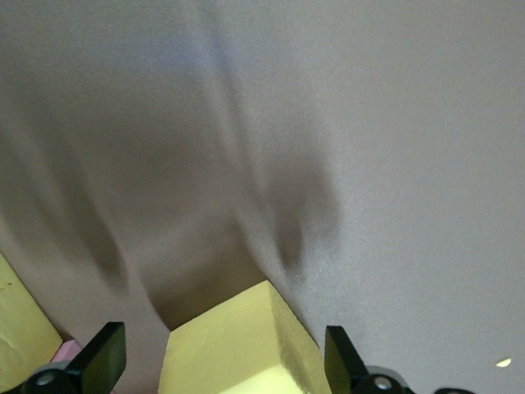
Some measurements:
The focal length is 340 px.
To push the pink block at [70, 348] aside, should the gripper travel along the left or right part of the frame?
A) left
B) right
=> A)
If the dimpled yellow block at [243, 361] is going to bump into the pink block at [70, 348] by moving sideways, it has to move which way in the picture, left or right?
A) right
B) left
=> B)
